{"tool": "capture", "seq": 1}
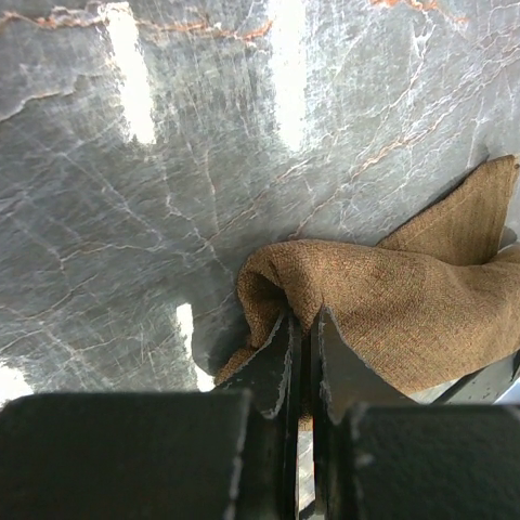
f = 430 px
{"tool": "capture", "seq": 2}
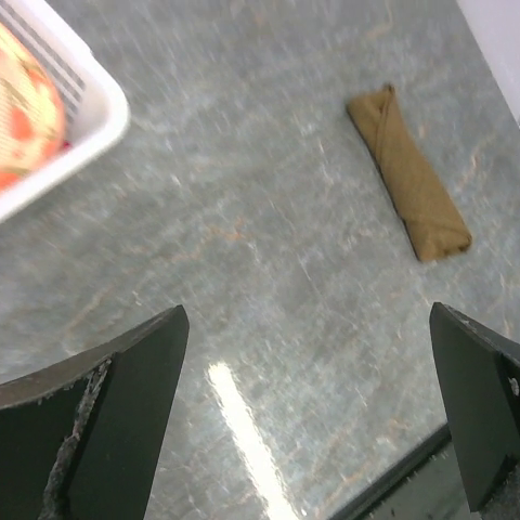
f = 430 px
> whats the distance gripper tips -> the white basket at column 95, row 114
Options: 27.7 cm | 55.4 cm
27.7 cm
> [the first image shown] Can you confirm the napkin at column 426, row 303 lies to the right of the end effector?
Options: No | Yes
Yes
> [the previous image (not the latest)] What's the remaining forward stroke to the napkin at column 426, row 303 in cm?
1.5 cm
